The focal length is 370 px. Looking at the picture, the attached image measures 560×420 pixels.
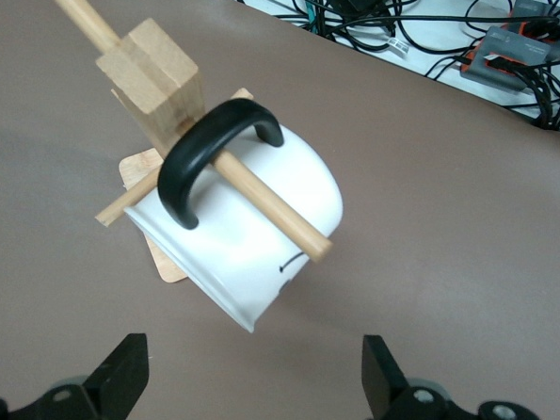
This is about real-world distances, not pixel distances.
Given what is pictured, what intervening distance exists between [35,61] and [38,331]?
0.328 metres

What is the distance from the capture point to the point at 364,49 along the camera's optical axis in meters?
0.523

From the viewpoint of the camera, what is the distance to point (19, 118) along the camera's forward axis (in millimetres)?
439

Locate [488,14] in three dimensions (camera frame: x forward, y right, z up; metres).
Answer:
(0.551, 0.313, 0.294)

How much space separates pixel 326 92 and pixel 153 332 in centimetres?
38.1

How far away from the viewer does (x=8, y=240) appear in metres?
0.421

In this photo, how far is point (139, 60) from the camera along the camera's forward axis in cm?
12.5

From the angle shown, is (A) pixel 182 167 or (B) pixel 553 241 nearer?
(A) pixel 182 167

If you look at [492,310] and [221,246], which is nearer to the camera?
[221,246]

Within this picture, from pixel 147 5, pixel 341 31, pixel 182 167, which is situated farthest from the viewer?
pixel 341 31

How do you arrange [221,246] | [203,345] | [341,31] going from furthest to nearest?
[341,31], [203,345], [221,246]

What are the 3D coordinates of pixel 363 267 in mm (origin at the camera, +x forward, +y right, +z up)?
(479, 110, -76)

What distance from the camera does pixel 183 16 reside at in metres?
0.484

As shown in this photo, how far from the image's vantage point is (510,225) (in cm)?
51.7

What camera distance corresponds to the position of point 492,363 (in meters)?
0.489

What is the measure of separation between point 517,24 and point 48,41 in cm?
63.2

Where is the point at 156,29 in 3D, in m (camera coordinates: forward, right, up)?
(0.126, -0.043, 0.062)

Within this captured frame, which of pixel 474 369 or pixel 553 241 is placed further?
pixel 553 241

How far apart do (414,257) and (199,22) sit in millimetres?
427

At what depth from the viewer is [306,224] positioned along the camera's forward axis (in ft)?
0.435

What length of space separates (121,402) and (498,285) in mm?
523

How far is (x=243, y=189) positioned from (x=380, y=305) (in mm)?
388

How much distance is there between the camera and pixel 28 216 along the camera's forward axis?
0.428 m
